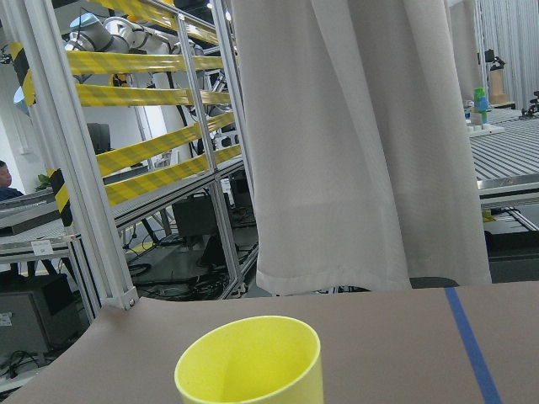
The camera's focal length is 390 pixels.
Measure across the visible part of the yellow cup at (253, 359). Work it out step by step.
Real span ≈ 7.5 cm
Edge pixels: (179, 359), (320, 359)
Span in pixels = 320 - 179 = 141 px
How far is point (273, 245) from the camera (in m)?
1.028
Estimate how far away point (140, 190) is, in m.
1.581
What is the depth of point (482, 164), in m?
1.064
